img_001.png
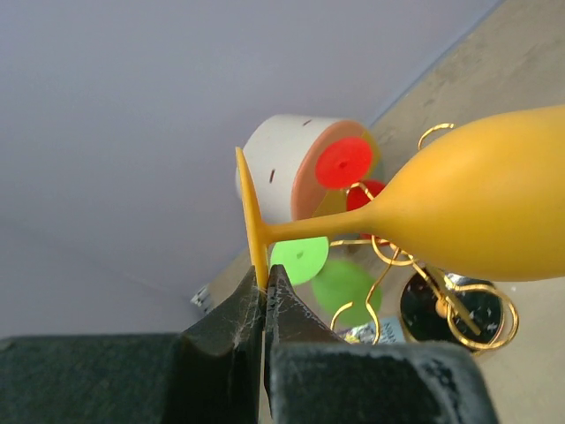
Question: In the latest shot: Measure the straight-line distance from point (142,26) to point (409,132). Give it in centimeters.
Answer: About 57.3 cm apart.

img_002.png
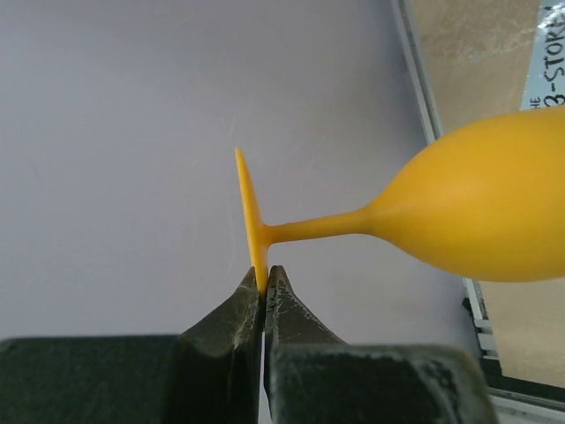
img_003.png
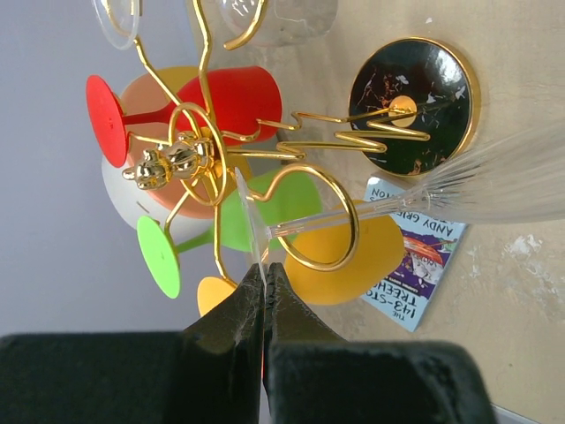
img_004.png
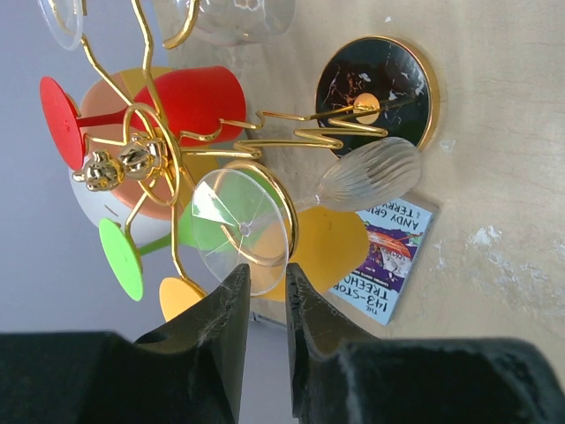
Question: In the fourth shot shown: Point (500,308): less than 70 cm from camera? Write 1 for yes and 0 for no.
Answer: 1

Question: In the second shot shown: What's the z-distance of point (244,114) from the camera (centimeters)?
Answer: That's 34.4 cm.

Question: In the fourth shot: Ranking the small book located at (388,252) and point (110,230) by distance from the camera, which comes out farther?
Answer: The small book located at (388,252) is the more distant one.

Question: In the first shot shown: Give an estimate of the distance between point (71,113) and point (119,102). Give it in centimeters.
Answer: Around 7.8 cm.

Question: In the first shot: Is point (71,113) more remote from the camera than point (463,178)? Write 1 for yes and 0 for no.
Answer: 1

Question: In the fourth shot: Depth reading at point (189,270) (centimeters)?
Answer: Approximately 75.2 cm.

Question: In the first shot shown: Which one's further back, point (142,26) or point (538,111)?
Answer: Point (142,26) is more distant.

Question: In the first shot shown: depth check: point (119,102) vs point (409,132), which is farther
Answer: Point (409,132) is farther.

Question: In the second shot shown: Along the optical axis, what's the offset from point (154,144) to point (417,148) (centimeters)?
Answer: The gap is 20.4 cm.

